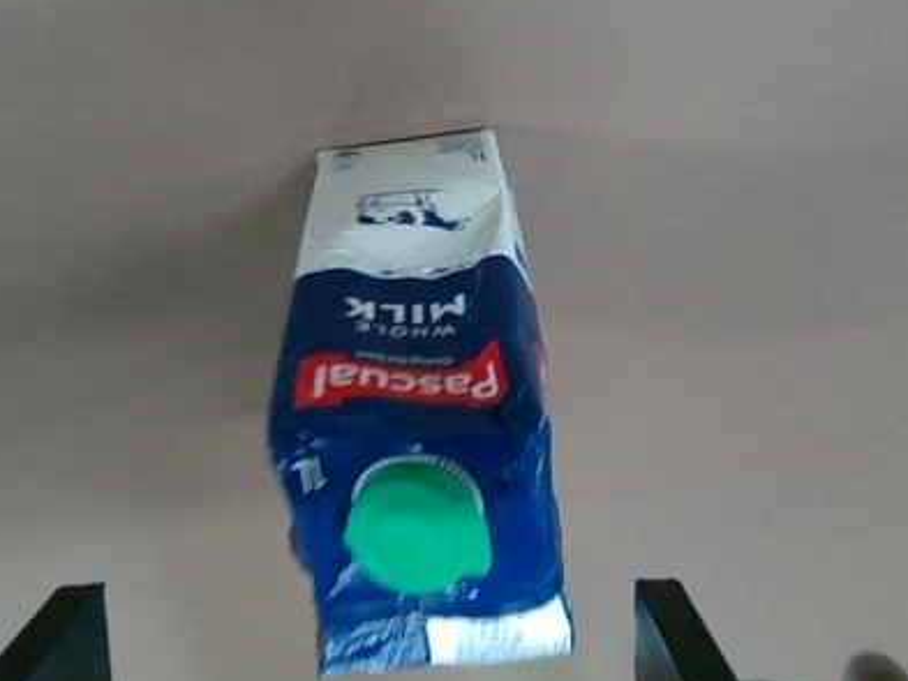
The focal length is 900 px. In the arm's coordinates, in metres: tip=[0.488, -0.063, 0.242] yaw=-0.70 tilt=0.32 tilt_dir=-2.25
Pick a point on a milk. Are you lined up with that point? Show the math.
Milk: at (414, 405)
Spot straight below the gripper: (384, 348)
Error right in the picture ≈ 0.008 m
Error up in the picture ≈ -0.005 m
Picture right, in the arm's axes = (cos(yaw), sin(yaw)) = (cos(-0.70), sin(-0.70)) = (0.765, -0.644)
Picture up, in the arm's axes = (-sin(yaw), cos(yaw)) = (0.644, 0.765)
Move = error right × picture right + error up × picture up = 0.008 × (0.765, -0.644) + (-0.005) × (0.644, 0.765) = (0.003, -0.009) m
New position = tip + move = (0.488, -0.063) + (0.003, -0.009) = (0.491, -0.072) m
Distance to move = √(0.003² + (-0.009)²) = 0.009 m
Lined up (within 0.02 m)? 0.009 < 0.02, so yes
